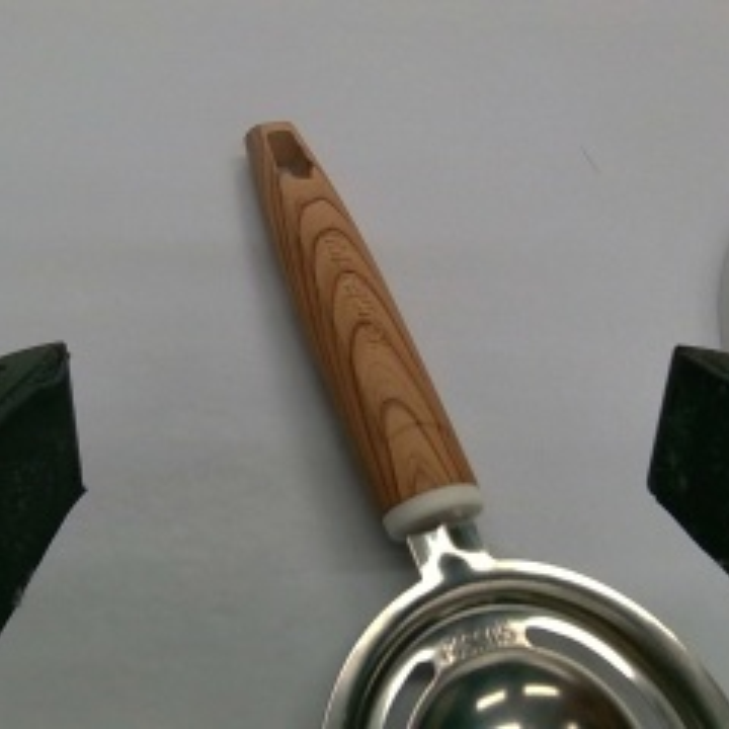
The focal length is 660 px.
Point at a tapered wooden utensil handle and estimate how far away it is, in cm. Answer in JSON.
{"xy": [356, 335], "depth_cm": 14.2}
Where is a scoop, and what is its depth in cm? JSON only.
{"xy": [508, 645], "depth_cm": 11.6}
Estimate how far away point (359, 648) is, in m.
0.113
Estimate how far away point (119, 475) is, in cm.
14.2
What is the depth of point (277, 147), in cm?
18.0
